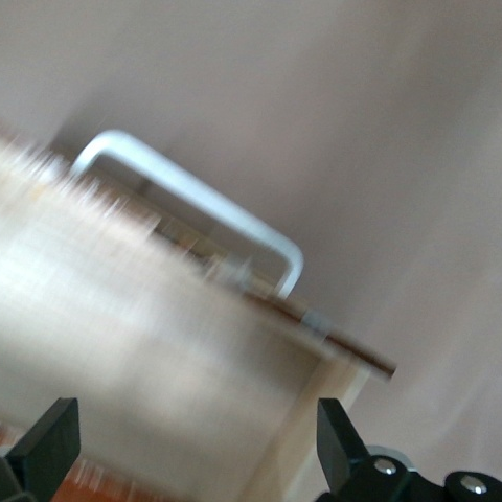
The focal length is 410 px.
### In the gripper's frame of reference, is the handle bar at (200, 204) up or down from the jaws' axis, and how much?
up by 92 mm

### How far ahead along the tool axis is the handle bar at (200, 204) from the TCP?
262 mm

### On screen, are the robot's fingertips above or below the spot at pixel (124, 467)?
above

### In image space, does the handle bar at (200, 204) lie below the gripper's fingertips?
no

